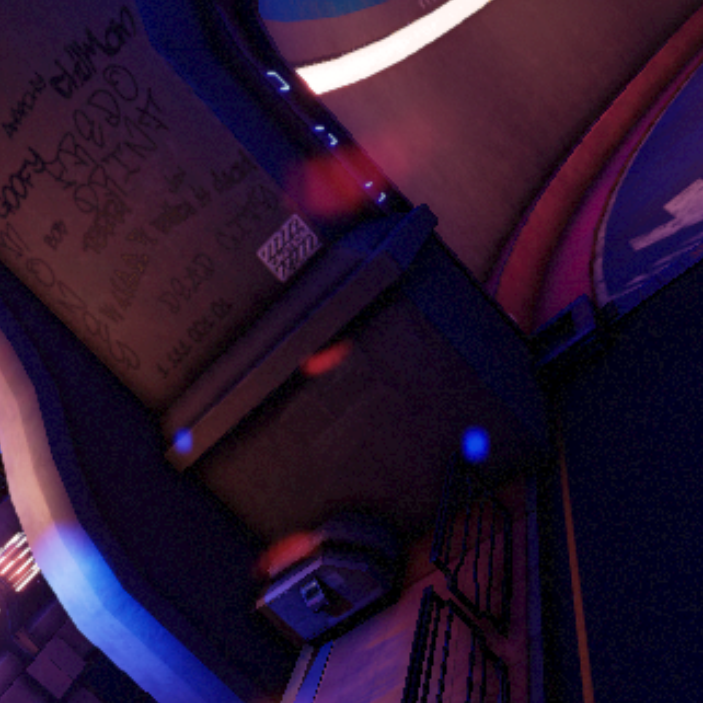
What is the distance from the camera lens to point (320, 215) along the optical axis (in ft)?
36.7

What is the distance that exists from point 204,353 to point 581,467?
20.5 ft

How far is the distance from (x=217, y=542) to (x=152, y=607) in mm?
2304

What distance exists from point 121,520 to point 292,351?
3659 mm

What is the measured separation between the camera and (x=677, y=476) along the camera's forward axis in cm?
815

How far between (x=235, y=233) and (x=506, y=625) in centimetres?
695

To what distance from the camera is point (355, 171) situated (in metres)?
14.5

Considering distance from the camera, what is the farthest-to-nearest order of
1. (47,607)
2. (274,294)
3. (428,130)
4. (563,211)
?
(563,211) > (428,130) > (47,607) > (274,294)

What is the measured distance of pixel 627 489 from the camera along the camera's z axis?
28.4 ft

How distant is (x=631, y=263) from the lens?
16.2 m

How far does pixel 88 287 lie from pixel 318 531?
5696mm

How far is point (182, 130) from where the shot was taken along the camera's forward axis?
1078 cm

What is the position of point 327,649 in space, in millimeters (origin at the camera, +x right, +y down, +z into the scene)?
(-389, 4708, 10473)

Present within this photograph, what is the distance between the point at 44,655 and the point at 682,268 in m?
13.1

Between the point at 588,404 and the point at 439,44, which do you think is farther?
the point at 439,44

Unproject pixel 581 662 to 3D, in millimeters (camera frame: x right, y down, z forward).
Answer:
(2234, 3061, 6642)

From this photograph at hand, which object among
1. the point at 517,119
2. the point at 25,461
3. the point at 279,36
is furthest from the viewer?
the point at 517,119

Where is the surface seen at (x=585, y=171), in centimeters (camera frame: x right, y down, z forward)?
(864, -645, 2793)

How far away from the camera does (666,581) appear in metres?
6.79

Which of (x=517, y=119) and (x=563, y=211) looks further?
(x=517, y=119)

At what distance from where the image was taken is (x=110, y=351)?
12256mm

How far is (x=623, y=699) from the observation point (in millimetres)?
5897
